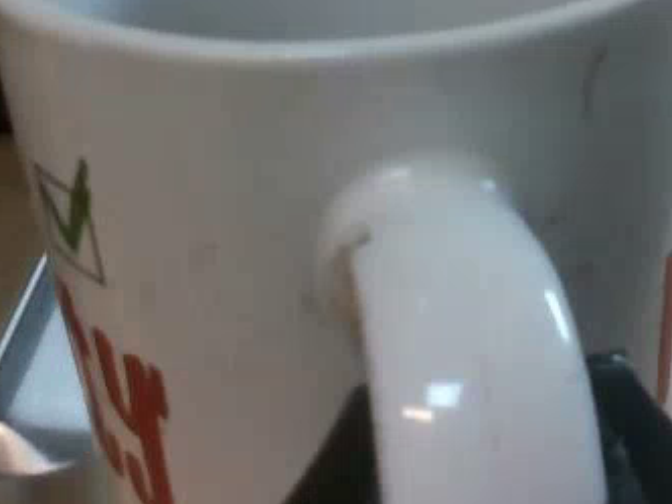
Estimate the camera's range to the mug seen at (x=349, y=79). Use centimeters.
10.3 cm

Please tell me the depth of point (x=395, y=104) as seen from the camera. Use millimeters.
105 mm

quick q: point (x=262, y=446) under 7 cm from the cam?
no

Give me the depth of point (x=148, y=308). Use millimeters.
124 mm

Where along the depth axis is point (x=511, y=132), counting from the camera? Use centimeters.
11.0 cm

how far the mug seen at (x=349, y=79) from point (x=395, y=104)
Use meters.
0.005 m

